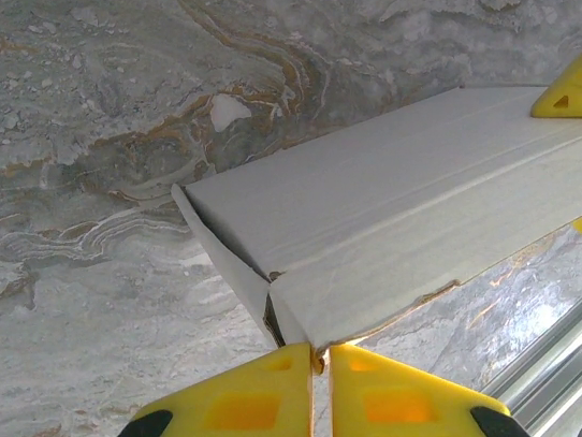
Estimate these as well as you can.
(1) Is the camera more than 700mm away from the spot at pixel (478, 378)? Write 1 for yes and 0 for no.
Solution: 0
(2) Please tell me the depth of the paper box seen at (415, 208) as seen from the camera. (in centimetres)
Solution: 12.6
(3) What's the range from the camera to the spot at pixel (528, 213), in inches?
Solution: 4.5
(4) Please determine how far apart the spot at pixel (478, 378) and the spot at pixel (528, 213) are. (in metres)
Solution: 0.279
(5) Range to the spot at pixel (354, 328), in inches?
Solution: 3.6
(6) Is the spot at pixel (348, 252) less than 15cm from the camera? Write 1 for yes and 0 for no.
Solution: 1
